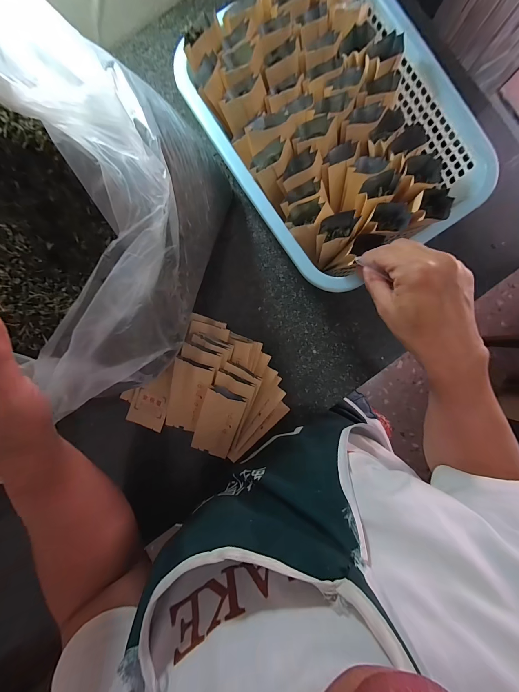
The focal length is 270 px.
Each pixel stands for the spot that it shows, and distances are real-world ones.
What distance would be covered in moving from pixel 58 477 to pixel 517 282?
1.61 m

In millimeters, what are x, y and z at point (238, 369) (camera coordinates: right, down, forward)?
(-26, 30, 340)

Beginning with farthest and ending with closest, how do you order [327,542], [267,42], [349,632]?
1. [267,42]
2. [327,542]
3. [349,632]

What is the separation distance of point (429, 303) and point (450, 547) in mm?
175

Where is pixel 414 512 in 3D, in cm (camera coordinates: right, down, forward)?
(11.3, 12.2, 19.8)

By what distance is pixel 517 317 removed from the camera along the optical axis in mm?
1161

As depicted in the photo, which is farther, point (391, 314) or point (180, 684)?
point (391, 314)

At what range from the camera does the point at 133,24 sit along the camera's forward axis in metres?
0.39

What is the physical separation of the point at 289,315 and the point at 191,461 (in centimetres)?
31.0

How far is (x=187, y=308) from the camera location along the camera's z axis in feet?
0.94

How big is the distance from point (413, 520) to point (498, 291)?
4.359ft

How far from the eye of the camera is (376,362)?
389mm

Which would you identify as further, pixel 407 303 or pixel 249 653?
pixel 407 303

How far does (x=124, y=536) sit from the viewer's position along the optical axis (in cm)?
30.5

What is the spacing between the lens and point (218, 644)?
0.17 m

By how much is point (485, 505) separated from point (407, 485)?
0.07 m

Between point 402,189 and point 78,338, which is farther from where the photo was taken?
point 402,189

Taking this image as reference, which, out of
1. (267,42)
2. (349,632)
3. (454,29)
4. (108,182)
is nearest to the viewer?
(349,632)

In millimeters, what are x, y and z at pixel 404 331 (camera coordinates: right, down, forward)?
(130, -13, 243)

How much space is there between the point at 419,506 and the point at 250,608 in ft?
0.46

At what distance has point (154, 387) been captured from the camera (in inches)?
14.58

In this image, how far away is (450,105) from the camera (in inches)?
12.15

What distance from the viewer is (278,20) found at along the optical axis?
29.3cm
